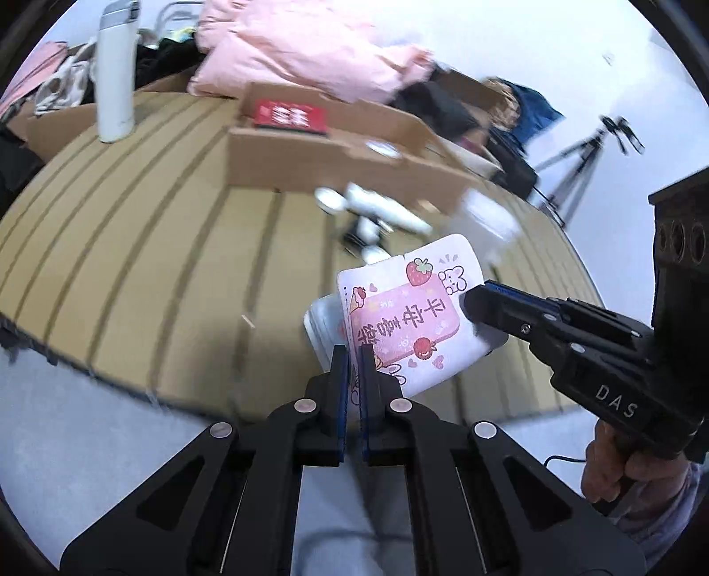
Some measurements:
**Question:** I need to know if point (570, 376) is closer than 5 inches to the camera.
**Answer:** yes

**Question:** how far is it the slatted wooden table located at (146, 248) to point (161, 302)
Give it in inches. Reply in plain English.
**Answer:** The distance separating the slatted wooden table located at (146, 248) and point (161, 302) is roughly 2.3 inches.

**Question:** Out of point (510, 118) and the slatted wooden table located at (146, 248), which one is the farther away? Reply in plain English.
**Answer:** From the camera's viewpoint, the farther of point (510, 118) and the slatted wooden table located at (146, 248) is point (510, 118).

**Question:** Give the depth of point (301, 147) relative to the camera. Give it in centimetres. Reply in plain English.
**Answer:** From the viewpoint of this photo, point (301, 147) is 23.9 centimetres away.

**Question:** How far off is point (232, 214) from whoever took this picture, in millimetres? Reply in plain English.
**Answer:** The depth of point (232, 214) is 239 millimetres.

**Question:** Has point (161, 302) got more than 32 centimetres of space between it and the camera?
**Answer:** no

